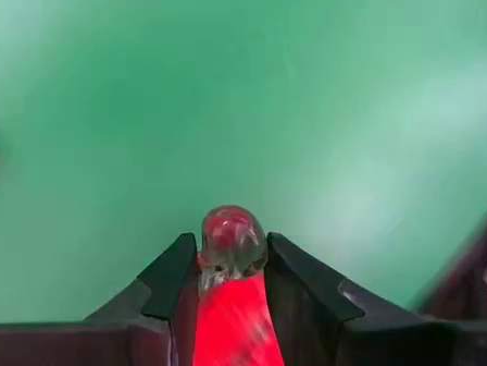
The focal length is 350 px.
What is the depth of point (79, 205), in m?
0.16
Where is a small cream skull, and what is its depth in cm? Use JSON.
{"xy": [233, 256], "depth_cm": 9.0}
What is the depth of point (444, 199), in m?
0.29
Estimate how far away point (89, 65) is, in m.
0.14
